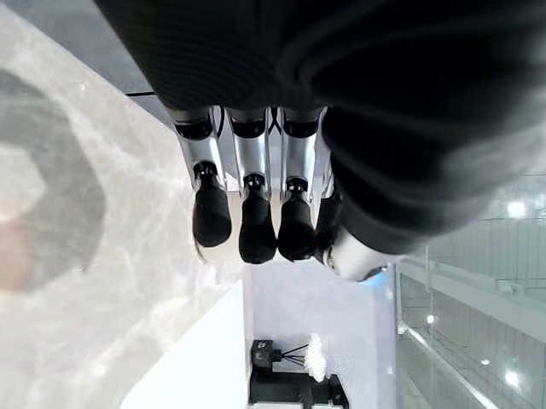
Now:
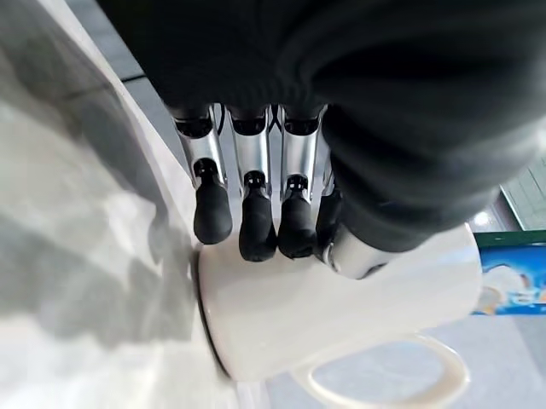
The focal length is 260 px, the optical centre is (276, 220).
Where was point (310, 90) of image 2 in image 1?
on the gripper
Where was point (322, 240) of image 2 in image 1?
on the gripper
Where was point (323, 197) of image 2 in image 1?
on the gripper
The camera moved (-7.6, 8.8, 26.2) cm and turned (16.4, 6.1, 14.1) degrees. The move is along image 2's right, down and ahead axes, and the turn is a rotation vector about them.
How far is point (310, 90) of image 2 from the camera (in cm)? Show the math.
Match in image 1: it moves with the camera, so can't triangulate
Depth by eye: about 6.2 cm
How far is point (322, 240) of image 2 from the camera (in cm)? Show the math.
Match in image 1: it moves with the camera, so can't triangulate
Depth by eye: about 11.6 cm
